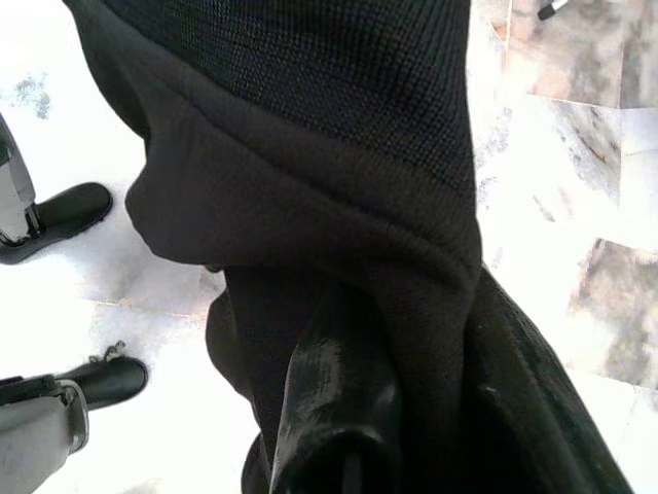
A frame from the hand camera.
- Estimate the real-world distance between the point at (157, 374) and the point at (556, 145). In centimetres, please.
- 96.0cm
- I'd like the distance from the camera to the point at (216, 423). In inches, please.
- 27.0in
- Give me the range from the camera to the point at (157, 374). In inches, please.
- 26.5in
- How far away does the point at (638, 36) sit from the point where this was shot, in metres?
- 1.079m
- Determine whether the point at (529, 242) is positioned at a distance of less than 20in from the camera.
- No
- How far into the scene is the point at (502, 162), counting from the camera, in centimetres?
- 91.4cm
